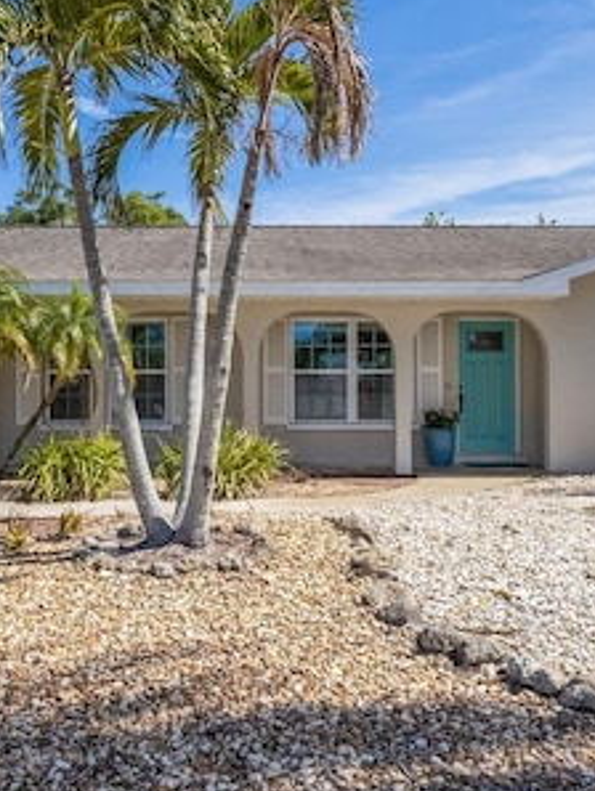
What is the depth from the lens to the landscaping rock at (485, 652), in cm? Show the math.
Opposite edges: (454, 652), (510, 652)
Physical size parallel to the image plane ≈ 29.3 cm
Size in the image = 510 - 454 = 56 px
Focal length ≈ 830 px
Distance = focal length · physical size / size in the image = 830 · 29.3 / 56 = 434.3 cm
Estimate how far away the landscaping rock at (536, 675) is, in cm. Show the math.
Opposite edges: (502, 666), (561, 688)
Physical size parallel to the image plane ≈ 30.7 cm
Size in the image = √((561 - 502)² + (688 - 666)²) = 63 px
Distance = focal length · physical size / size in the image = 830 · 30.7 / 63 = 404.5 cm
